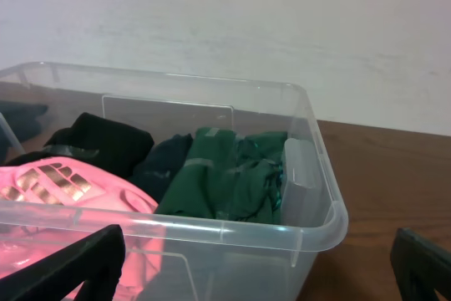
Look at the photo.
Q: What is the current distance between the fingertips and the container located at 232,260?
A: Roughly 8.5 cm.
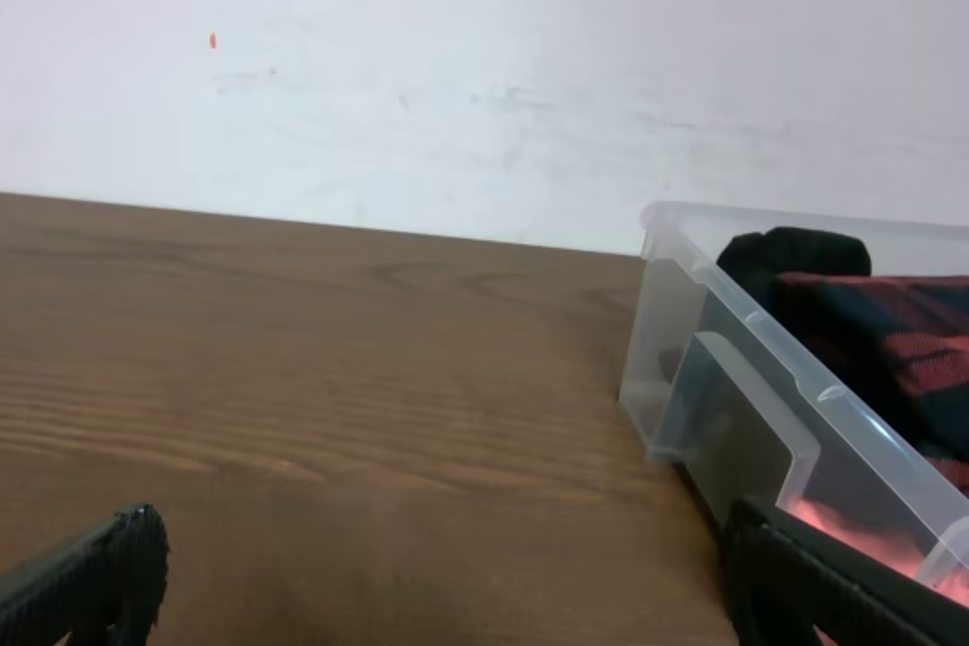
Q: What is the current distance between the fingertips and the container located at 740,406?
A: Roughly 23.3 cm.
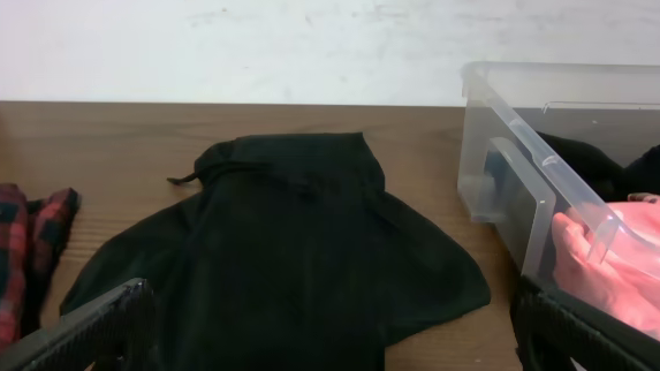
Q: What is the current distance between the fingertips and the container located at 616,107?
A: Roughly 41.8 cm.
